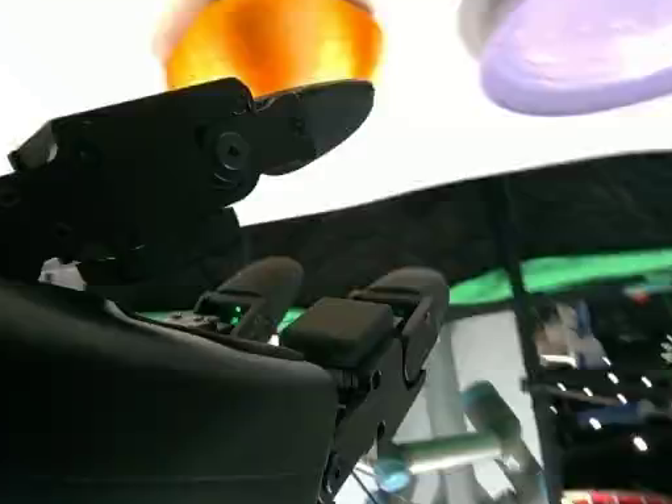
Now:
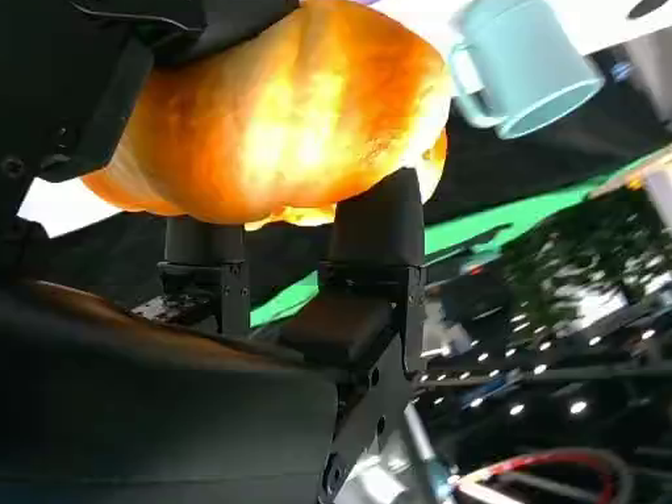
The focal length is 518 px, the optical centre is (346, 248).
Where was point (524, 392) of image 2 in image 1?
[652, 427]
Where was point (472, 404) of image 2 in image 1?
[592, 424]
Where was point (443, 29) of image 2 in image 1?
out of view
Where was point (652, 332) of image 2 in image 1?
out of view
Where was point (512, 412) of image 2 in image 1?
[633, 444]
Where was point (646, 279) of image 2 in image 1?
out of view
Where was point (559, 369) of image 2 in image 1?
out of view
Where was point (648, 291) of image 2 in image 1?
out of view
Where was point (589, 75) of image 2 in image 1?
out of view
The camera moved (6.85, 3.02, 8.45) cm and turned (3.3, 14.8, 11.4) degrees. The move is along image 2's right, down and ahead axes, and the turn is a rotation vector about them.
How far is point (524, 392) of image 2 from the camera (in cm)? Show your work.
In image 1: (652, 427)
Lens distortion: small
Corrected for the turn = (652, 427) rotated by (-3.3, -14.8, -11.4) degrees = (525, 393)
Parallax in x = 525 - 524 = 1 px, too small to triangulate
Depth ≈ 421.4 cm
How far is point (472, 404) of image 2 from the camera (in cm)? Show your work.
In image 1: (592, 424)
Lens distortion: small
Corrected for the turn = (592, 424) rotated by (-3.3, -14.8, -11.4) degrees = (476, 404)
Parallax in x = 476 - 472 = 4 px, too small to triangulate
Depth ≈ 431.1 cm
